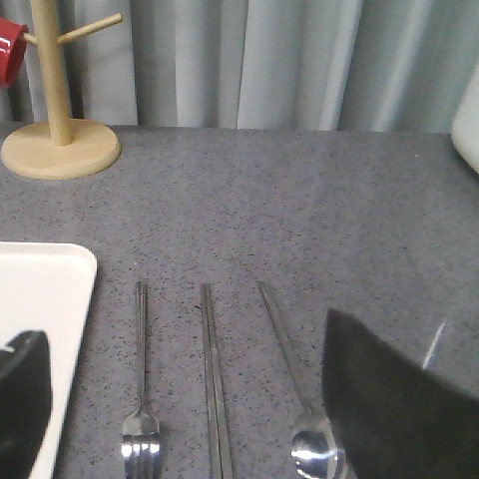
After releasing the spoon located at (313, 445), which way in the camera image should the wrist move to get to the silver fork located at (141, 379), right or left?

left

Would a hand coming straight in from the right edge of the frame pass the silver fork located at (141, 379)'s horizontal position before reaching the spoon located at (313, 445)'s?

no

